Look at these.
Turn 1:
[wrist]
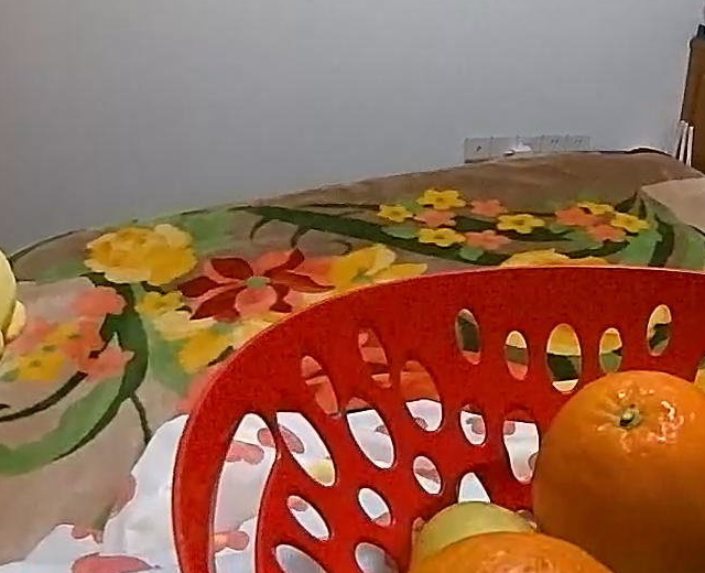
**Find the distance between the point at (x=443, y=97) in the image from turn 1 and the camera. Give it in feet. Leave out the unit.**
6.5

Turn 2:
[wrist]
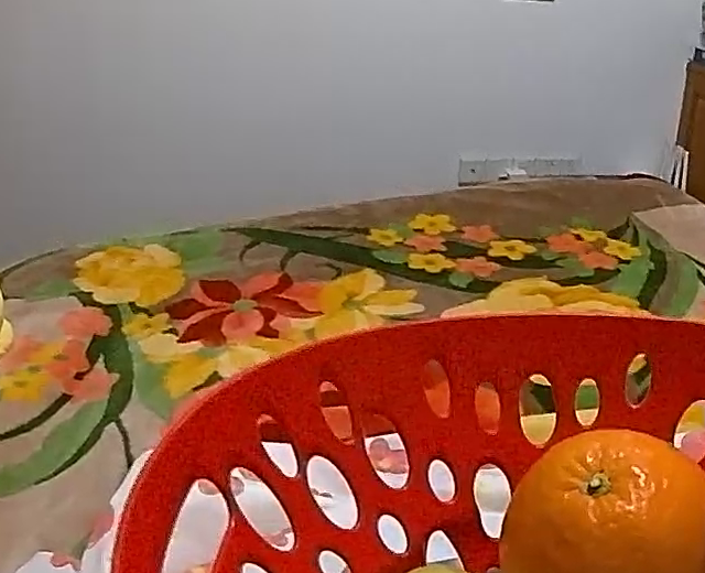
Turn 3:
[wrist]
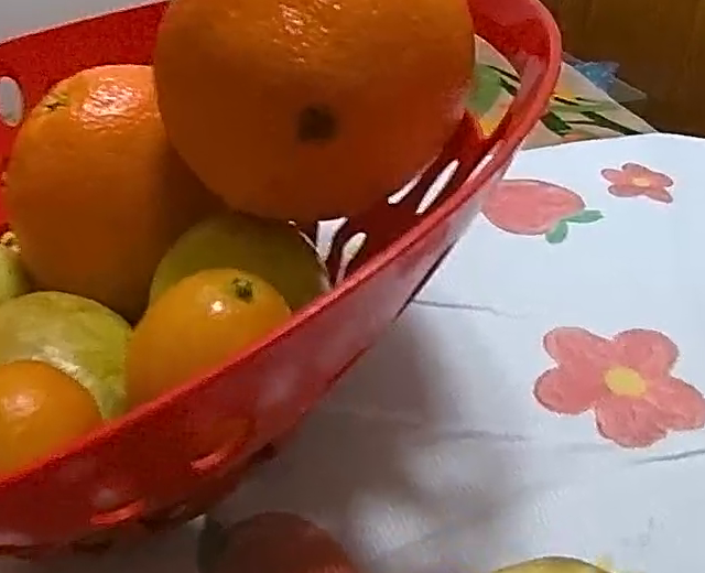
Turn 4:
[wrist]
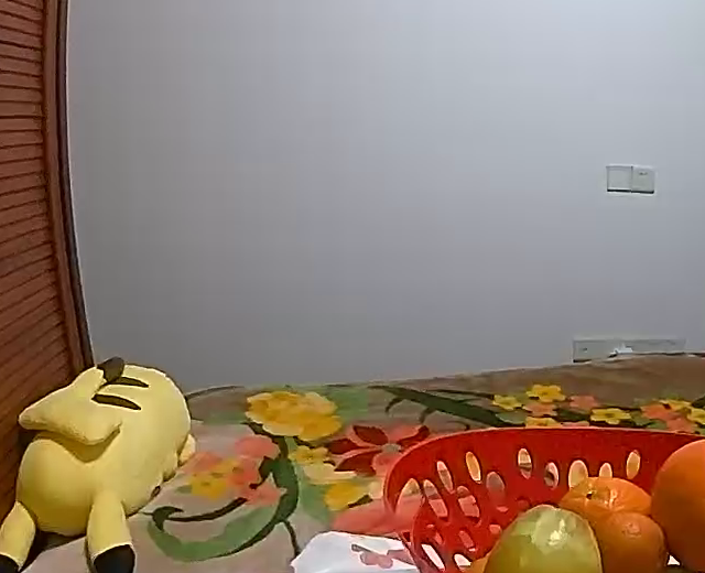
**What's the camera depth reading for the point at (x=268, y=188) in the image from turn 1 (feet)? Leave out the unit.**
6.7

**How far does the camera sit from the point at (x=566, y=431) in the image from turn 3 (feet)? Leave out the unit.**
0.6

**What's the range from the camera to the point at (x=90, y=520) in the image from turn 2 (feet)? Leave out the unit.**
2.1

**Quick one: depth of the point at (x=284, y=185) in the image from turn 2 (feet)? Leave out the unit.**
6.6

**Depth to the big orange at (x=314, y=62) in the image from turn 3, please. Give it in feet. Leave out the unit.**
0.4

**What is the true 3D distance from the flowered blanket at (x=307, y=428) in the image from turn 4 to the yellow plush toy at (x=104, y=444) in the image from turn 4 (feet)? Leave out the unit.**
1.6

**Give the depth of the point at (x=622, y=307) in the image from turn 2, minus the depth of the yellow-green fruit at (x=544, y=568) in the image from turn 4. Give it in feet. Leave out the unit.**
2.2

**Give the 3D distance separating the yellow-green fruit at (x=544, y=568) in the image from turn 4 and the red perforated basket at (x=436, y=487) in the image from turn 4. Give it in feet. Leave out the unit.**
0.5

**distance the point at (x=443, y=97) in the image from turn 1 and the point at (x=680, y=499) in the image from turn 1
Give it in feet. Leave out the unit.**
6.3

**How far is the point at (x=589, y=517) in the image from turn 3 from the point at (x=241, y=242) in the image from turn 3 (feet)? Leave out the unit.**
0.4

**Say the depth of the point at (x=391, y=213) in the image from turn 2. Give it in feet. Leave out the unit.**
4.2

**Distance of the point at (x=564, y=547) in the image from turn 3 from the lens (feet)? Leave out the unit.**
0.5

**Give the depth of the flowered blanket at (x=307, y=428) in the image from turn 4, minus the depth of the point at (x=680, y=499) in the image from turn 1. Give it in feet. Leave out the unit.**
3.8

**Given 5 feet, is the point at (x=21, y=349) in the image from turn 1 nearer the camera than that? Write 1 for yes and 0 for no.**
1

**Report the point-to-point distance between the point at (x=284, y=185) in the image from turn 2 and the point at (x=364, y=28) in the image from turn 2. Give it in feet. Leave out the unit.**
1.7

